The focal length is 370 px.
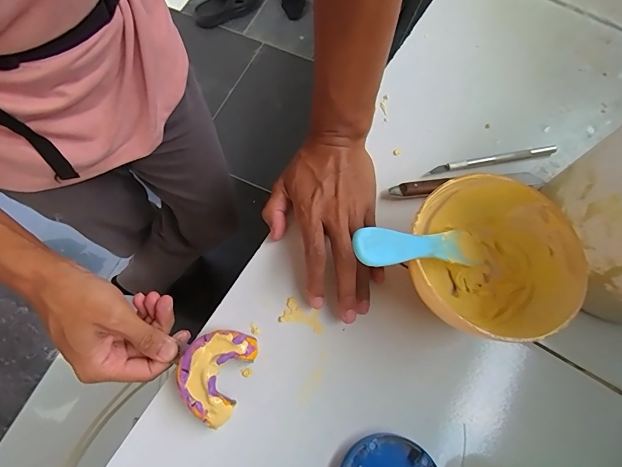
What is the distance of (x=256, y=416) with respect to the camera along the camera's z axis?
0.299m

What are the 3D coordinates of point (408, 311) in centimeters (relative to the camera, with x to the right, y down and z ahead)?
(8.5, 6.9, 33.0)

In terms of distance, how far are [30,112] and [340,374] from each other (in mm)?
395

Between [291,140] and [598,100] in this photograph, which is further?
[291,140]

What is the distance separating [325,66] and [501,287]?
9.14 inches

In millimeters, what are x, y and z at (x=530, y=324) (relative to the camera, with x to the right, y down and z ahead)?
(163, 68, 283)

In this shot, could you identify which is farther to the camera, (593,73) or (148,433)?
(593,73)

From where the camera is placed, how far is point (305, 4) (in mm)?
1550

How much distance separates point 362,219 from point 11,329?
3.987 feet

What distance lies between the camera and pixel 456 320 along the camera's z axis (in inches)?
10.08

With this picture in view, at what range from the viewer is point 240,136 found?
151.4cm

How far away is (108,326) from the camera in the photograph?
0.277m

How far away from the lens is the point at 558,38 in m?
0.463

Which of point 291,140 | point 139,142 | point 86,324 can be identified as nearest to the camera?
point 86,324

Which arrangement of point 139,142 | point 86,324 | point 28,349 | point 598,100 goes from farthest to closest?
point 28,349, point 139,142, point 598,100, point 86,324

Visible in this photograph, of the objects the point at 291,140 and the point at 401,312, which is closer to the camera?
the point at 401,312

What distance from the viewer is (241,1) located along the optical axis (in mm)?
1547

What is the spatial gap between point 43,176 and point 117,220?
0.727ft

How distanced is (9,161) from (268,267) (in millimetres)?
334

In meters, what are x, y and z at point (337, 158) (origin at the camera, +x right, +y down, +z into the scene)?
(0.024, -0.067, 0.338)

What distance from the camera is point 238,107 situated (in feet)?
4.950

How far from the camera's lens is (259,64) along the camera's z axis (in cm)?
150.3
